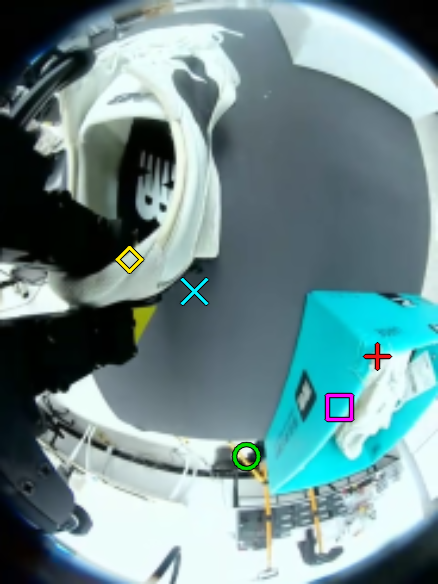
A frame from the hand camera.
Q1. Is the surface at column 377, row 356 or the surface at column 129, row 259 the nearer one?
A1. The surface at column 129, row 259

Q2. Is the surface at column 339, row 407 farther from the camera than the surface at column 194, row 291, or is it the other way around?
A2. The surface at column 194, row 291

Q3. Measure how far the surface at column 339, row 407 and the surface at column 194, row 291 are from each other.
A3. 22.1 cm

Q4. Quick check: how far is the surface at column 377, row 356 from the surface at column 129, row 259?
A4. 16.5 cm

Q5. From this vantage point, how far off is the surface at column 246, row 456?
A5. 168.7 cm

